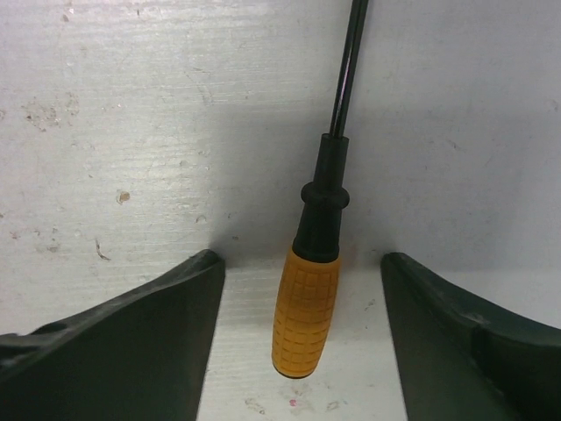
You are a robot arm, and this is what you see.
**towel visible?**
No.

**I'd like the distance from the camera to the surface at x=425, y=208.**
Roughly 136mm.

